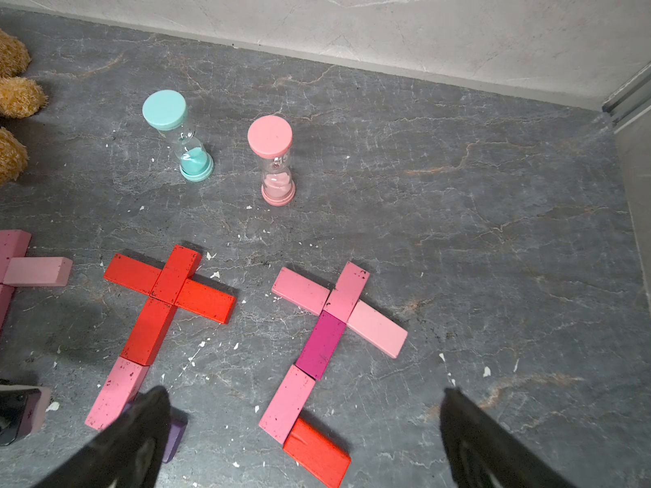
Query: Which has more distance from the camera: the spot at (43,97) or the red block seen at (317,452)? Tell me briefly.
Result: The spot at (43,97) is more distant.
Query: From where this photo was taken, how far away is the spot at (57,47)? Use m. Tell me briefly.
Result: Estimated at 0.424 m.
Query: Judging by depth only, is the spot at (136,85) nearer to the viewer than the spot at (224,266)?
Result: Nope.
